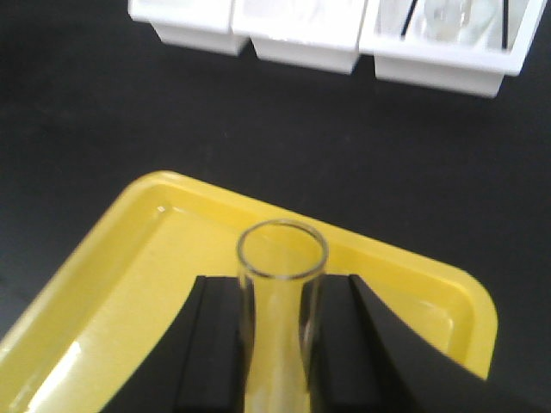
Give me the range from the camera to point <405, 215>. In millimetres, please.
Point <405, 215> sits 386 millimeters from the camera.
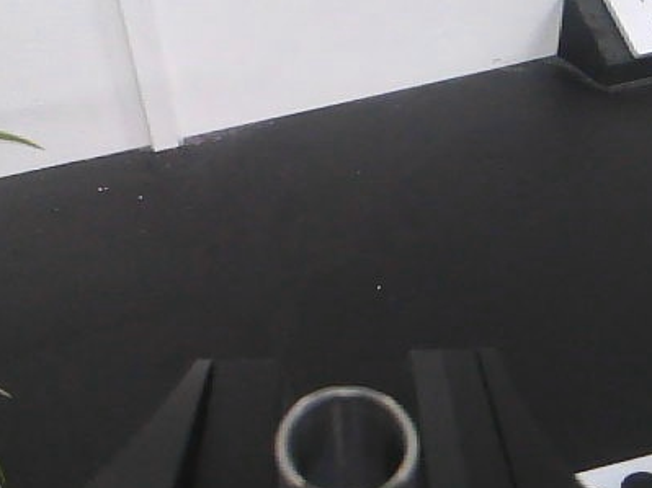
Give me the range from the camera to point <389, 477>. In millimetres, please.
Point <389, 477> sits 103 millimeters from the camera.
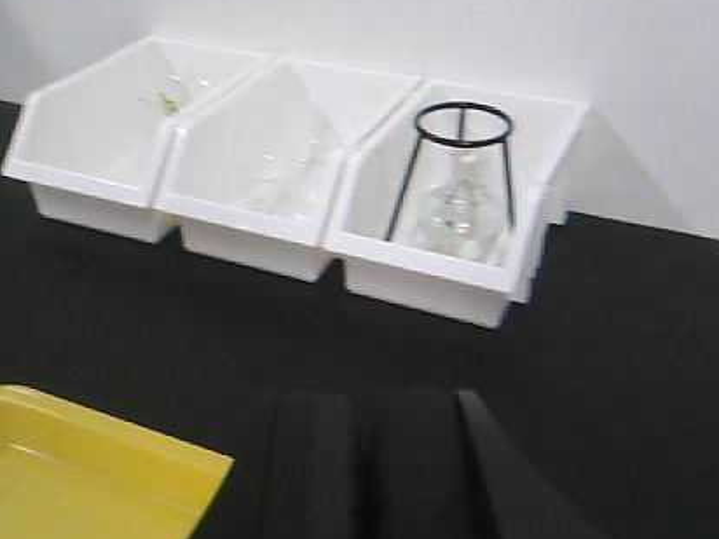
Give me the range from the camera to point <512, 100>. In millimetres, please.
Point <512, 100> sits 798 millimeters from the camera.
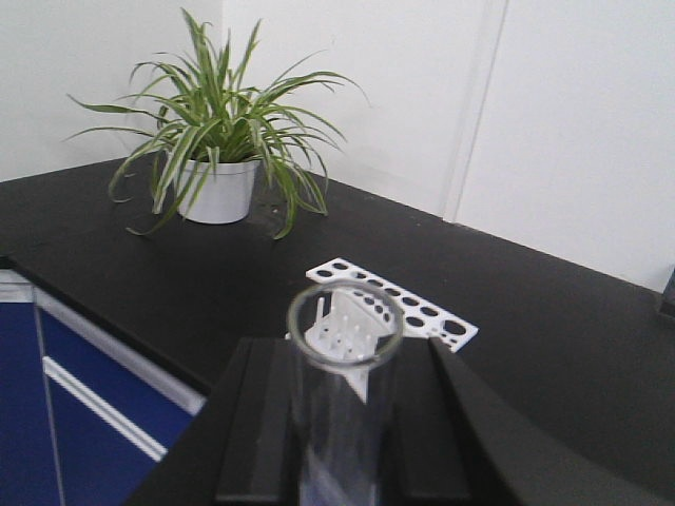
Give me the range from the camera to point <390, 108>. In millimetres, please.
Point <390, 108> sits 1191 millimeters from the camera.
